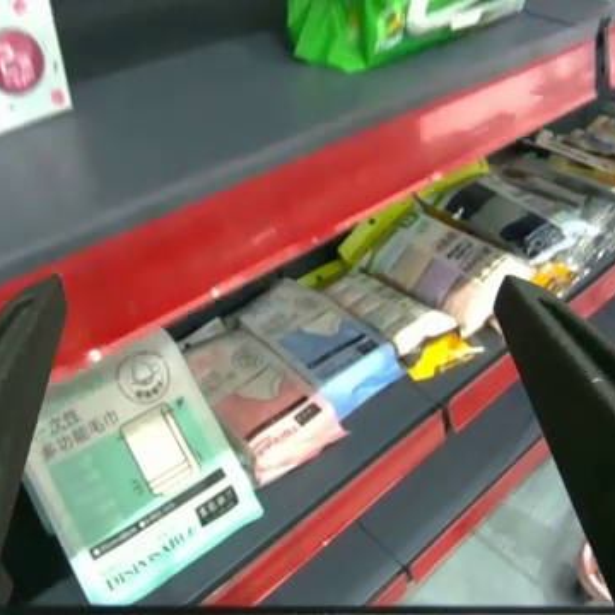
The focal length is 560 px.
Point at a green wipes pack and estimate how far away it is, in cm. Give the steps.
Location: (137, 480)
Endpoints: (45, 520), (219, 425)
Size in the image = sqrt((219 - 45)**2 + (520 - 425)**2) = 198 px
True size ~ 18.1 cm
Distance = focal length * true size / size in the image = 560 * 18.1 / 198 = 51.2 cm
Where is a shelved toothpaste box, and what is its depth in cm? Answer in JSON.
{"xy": [342, 357], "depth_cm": 66.0}
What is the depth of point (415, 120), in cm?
28.8
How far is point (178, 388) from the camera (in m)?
0.558
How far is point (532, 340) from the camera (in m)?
0.114
